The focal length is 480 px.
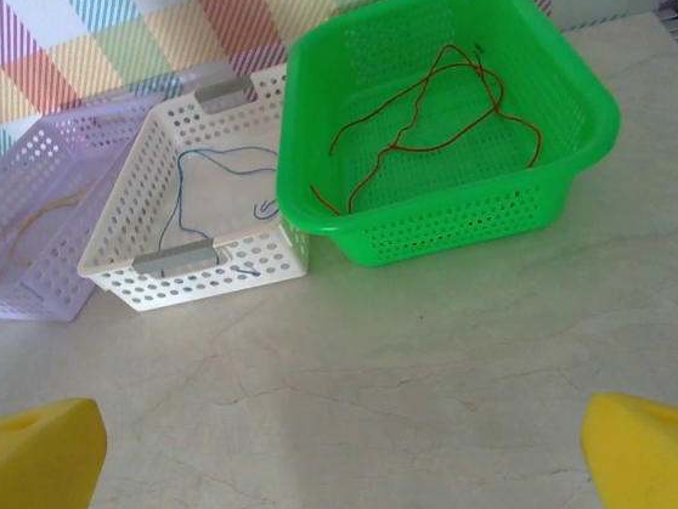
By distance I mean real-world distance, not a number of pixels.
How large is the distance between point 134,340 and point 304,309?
181 mm

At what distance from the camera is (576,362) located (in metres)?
0.33

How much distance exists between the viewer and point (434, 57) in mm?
611

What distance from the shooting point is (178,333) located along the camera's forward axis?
462mm

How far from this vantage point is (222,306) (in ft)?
1.53

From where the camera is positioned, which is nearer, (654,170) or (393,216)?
(393,216)

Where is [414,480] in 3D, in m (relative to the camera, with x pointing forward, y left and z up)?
(0.314, -0.049, -0.147)

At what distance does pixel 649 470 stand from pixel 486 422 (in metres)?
0.26

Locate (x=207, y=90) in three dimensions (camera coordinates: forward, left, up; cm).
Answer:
(60.7, 17.0, 21.2)

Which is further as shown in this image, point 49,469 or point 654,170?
point 654,170

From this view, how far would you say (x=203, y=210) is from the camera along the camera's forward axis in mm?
575

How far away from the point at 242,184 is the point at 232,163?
5.2 centimetres

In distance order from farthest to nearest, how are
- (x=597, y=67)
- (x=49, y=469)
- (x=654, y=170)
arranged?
(x=597, y=67), (x=654, y=170), (x=49, y=469)

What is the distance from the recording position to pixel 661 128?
1.456ft

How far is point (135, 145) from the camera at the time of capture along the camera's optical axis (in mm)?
564

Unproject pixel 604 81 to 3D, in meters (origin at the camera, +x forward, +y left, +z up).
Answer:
(0.509, -0.287, 0.186)

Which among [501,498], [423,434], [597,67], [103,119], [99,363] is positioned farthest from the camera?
[103,119]

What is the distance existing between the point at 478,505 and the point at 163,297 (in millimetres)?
333

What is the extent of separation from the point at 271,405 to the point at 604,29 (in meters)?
0.58

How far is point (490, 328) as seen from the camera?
0.37 m

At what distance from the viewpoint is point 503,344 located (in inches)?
14.00

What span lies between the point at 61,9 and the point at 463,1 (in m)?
0.54

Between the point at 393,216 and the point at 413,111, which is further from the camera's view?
the point at 413,111
